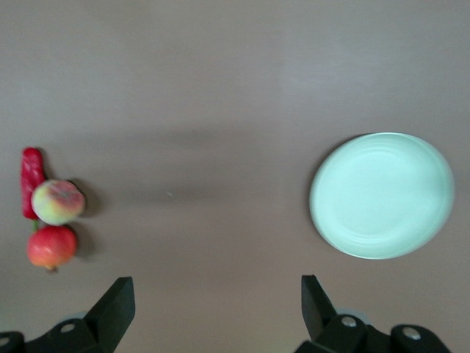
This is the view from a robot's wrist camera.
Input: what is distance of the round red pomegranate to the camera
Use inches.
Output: About 20.6 inches
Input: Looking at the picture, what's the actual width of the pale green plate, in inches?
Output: About 9.8 inches
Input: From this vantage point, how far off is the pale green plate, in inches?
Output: About 19.5 inches
